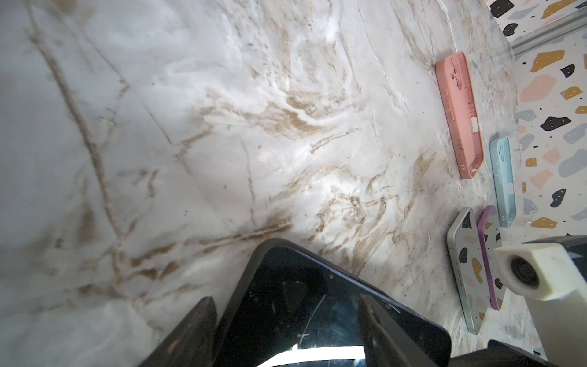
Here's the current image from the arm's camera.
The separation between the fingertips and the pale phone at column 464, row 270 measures two hundred fifty-nine millimetres.
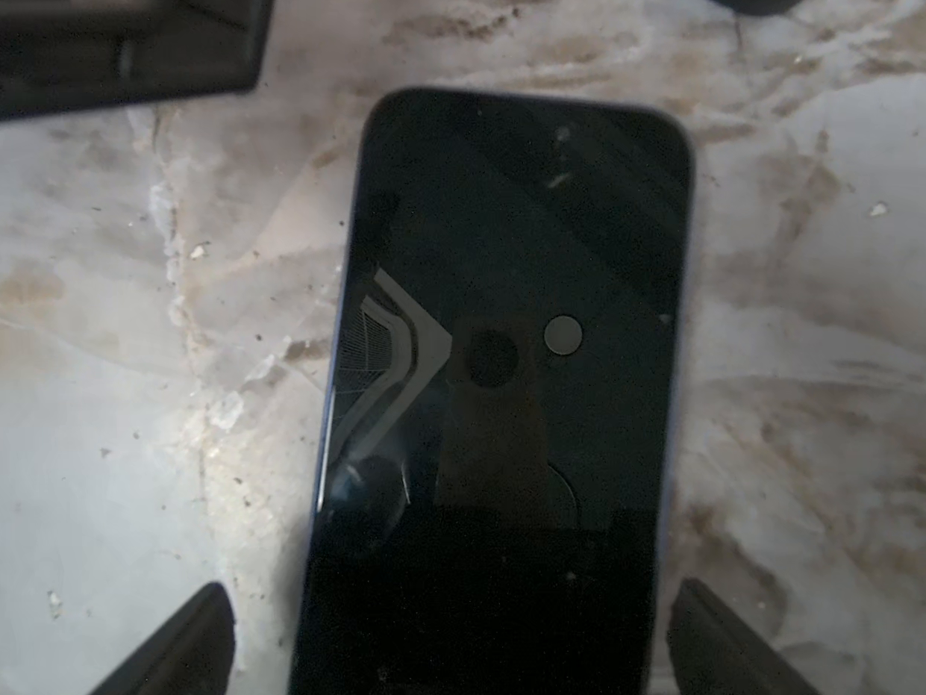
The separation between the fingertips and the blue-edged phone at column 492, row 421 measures thirty-three millimetres.
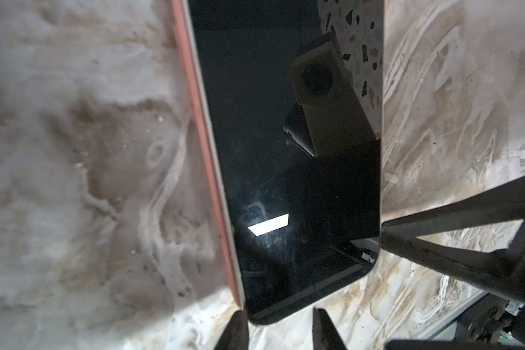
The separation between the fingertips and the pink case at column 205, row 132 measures seventy-two millimetres.
